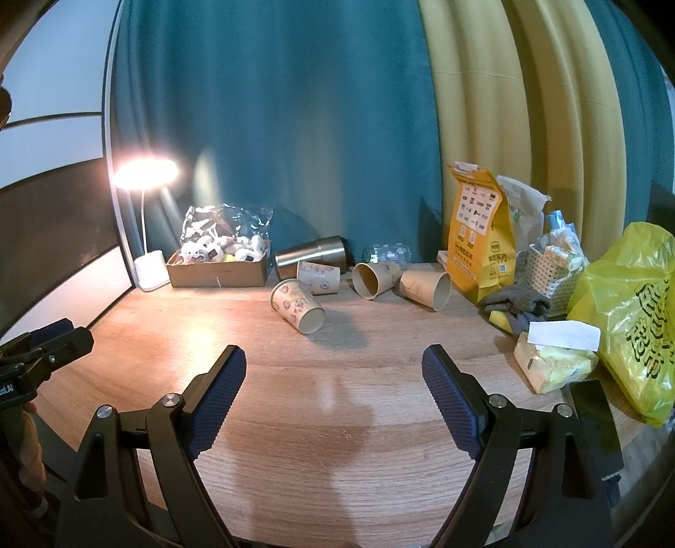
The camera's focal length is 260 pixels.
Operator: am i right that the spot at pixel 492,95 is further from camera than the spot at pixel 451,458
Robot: Yes.
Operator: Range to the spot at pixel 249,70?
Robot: Depth: 43.3 centimetres.
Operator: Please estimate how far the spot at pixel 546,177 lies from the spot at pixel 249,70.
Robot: Estimated: 78.9 centimetres.
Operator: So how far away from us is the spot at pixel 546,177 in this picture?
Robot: That's 48.5 centimetres.
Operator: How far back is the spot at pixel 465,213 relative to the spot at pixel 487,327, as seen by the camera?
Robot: Around 7.9 centimetres deeper.
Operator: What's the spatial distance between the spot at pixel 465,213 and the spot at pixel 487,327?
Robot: I'd say 22.9 centimetres.
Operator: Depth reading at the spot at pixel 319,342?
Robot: Around 39.4 centimetres.
